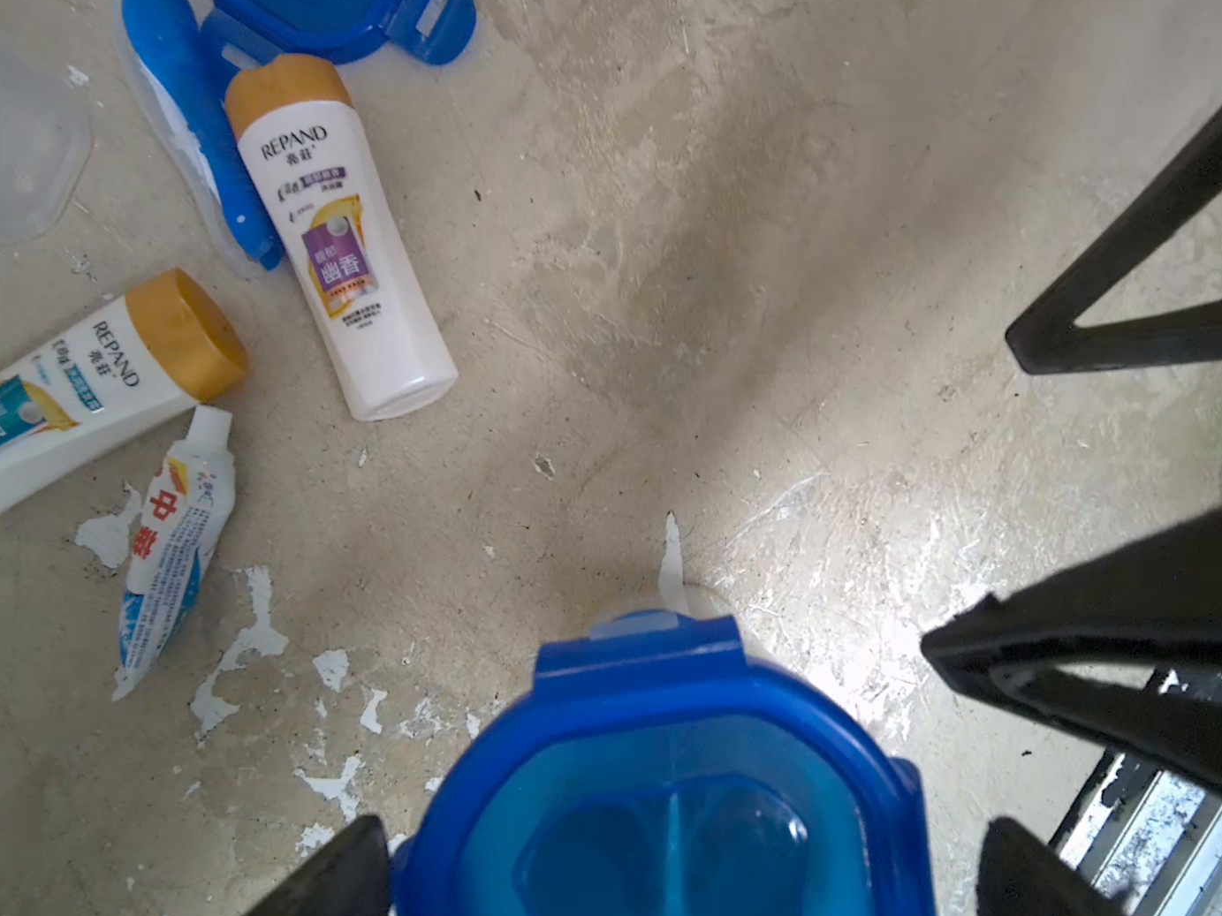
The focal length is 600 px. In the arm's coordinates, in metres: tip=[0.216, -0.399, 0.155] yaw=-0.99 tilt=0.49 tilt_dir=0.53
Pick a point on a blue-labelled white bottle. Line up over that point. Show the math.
Blue-labelled white bottle: at (54, 409)
Spot straight below the gripper: (676, 662)
Offset right in the image ≈ -0.216 m
Offset up in the image ≈ 0.089 m
Image right, in the arm's axes = (cos(yaw), sin(yaw)) = (cos(-0.99), sin(-0.99)) = (0.549, -0.836)
Image up, in the arm's axes = (-sin(yaw), cos(yaw)) = (0.836, 0.549)
Move = offset right × image right + offset up × image up = -0.216 × (0.549, -0.836) + 0.089 × (0.836, 0.549) = (-0.044, 0.229) m
Target = tip + move = (0.216, -0.399) + (-0.044, 0.229) = (0.172, -0.170) m
Length of the move = √((-0.044)² + 0.229²) = 0.233 m
Lined up before the move (within 0.02 m)? 0.233 ≥ 0.02, so no
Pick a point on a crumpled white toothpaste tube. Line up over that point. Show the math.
Crumpled white toothpaste tube: at (174, 535)
Spot straight below the gripper: (676, 662)
Offset right in the image ≈ -0.184 m
Offset up in the image ≈ 0.048 m
Image right, in the arm's axes = (cos(yaw), sin(yaw)) = (cos(-0.99), sin(-0.99)) = (0.549, -0.836)
Image up, in the arm's axes = (-sin(yaw), cos(yaw)) = (0.836, 0.549)
Move = offset right × image right + offset up × image up = -0.184 × (0.549, -0.836) + 0.048 × (0.836, 0.549) = (-0.061, 0.180) m
Target = tip + move = (0.216, -0.399) + (-0.061, 0.180) = (0.155, -0.219) m
Length of the move = √((-0.061)² + 0.180²) = 0.190 m
Lined up before the move (within 0.02 m)? 0.190 ≥ 0.02, so no
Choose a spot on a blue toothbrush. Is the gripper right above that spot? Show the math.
Blue toothbrush: at (195, 132)
Spot straight below the gripper: (676, 662)
Offset right in the image ≈ -0.176 m
Offset up in the image ≈ 0.186 m
Image right, in the arm's axes = (cos(yaw), sin(yaw)) = (cos(-0.99), sin(-0.99)) = (0.549, -0.836)
Image up, in the arm's axes = (-sin(yaw), cos(yaw)) = (0.836, 0.549)
Move = offset right × image right + offset up × image up = -0.176 × (0.549, -0.836) + 0.186 × (0.836, 0.549) = (0.059, 0.249) m
Target = tip + move = (0.216, -0.399) + (0.059, 0.249) = (0.275, -0.150) m
Length of the move = √(0.059² + 0.249²) = 0.256 m
Lined up (within 0.02 m)? 0.256 ≥ 0.02, so no
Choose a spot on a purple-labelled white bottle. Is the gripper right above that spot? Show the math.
Purple-labelled white bottle: at (344, 242)
Spot straight below the gripper: (676, 662)
Offset right in the image ≈ -0.116 m
Offset up in the image ≈ 0.143 m
Image right, in the arm's axes = (cos(yaw), sin(yaw)) = (cos(-0.99), sin(-0.99)) = (0.549, -0.836)
Image up, in the arm's axes = (-sin(yaw), cos(yaw)) = (0.836, 0.549)
Move = offset right × image right + offset up × image up = -0.116 × (0.549, -0.836) + 0.143 × (0.836, 0.549) = (0.056, 0.175) m
Target = tip + move = (0.216, -0.399) + (0.056, 0.175) = (0.272, -0.224) m
Length of the move = √(0.056² + 0.175²) = 0.184 m
Lined up (within 0.02 m)? 0.184 ≥ 0.02, so no
